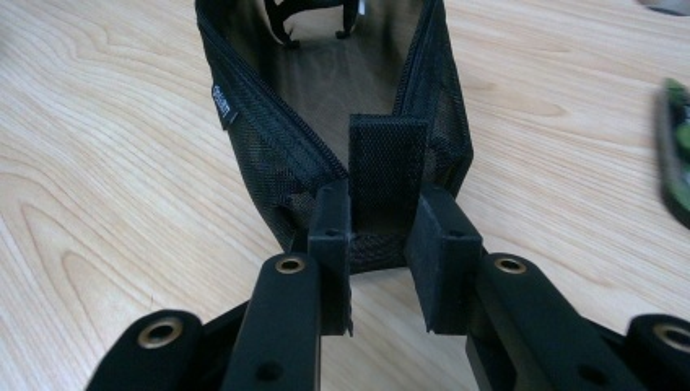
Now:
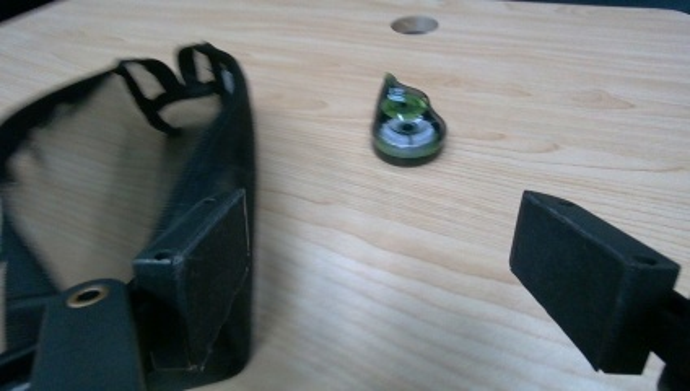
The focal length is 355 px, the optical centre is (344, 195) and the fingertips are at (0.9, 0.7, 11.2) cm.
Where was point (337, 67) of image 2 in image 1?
[566, 53]
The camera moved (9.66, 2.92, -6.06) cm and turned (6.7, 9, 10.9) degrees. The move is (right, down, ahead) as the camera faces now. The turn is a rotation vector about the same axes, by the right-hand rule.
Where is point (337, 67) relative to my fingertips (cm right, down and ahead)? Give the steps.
Match in image 1: (566, 53)
Lens distortion: small
Corrected for the turn = (566, 53) rotated by (-6.7, -9, -10.9) degrees = (465, 78)
Parallax in x = 465 − 337 = 128 px
Pixels from centre = 465 − 344 = 121 px
Depth = (focal length × move right − pixels from centre × move ahead) ÷ parallax = (355 × 9.66 − 121 × (-6.06)) ÷ 128 = (3429.3 − (-733.26)) ÷ 128 = 4162.56 ÷ 128 = 32.5 cm
Right of the camera = (x − centre x) × depth ÷ focal length = (337 − 344) × 32.5 ÷ 355 = -0.6 cm
Down from the camera = (y − centre y) × depth ÷ focal length = (67 − 195) × 32.5 ÷ 355 = -11.7 cm
From the fingertips = (right, down, depth) − fingertips = (-0.6, -11.7, 32.5) − (0.9, 0.7, 11.2) = (-1.5, -12.4, 21.3) cm
Between the fingers? no
